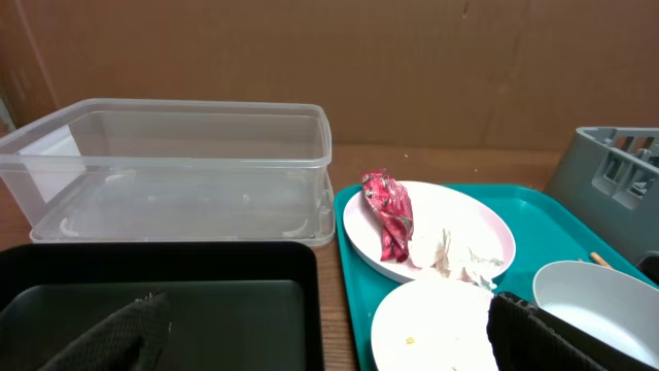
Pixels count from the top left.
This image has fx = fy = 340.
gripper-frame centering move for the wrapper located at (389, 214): 66 mm right, 120 mm down
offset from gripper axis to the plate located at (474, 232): 167 mm right, 146 mm down
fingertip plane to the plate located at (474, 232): 254 mm
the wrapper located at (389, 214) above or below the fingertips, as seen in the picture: above
